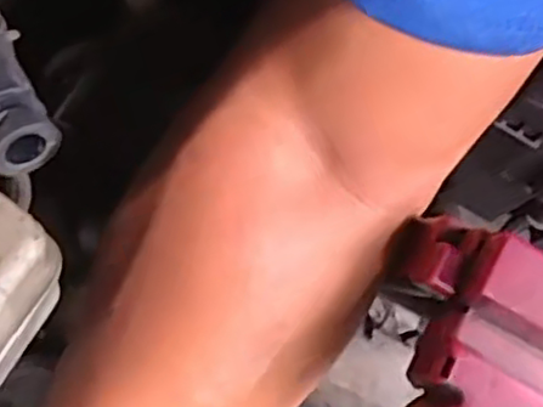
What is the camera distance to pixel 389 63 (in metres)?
0.25

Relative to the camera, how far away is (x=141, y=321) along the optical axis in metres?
0.29

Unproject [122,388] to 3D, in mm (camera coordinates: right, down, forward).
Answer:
(-56, 69, 291)

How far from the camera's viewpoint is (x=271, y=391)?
0.989 ft

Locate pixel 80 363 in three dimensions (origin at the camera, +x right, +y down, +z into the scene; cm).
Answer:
(-7.4, 6.2, 29.8)

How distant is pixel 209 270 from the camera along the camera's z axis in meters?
0.28

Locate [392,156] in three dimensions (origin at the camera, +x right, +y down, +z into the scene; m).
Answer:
(0.041, -0.017, 0.273)

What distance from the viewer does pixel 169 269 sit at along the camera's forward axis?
284mm

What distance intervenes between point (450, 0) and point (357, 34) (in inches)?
1.24

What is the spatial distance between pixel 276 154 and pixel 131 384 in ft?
0.33

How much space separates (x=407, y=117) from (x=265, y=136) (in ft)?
0.16

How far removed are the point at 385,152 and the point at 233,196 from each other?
0.06 meters

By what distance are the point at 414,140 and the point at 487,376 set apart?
0.269ft

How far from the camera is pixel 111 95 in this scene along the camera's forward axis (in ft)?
1.21

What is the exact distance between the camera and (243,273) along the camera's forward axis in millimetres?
285

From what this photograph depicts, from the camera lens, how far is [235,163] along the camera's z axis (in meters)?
0.28

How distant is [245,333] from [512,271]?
0.313ft

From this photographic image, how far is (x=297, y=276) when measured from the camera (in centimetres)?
29.0
